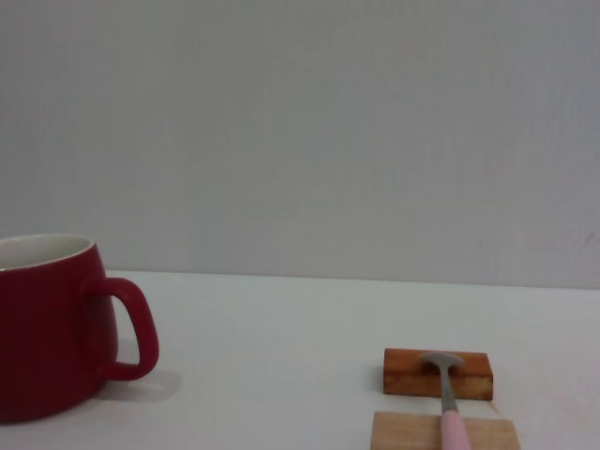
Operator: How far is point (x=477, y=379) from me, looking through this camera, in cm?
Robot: 32.0 cm
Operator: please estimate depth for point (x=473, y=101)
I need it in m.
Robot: 0.462 m
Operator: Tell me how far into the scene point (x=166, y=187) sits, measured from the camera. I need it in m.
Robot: 0.543 m
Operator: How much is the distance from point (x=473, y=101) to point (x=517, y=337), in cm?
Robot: 19.0 cm
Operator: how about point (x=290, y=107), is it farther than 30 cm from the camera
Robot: yes
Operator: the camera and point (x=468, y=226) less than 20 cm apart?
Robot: no
